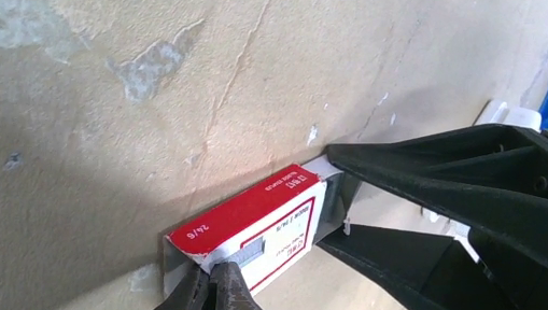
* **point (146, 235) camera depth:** 0.141 m
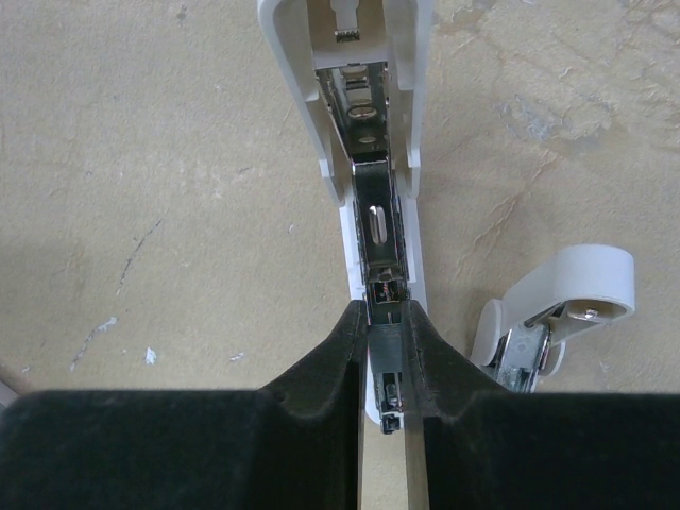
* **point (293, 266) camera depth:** 0.191 m
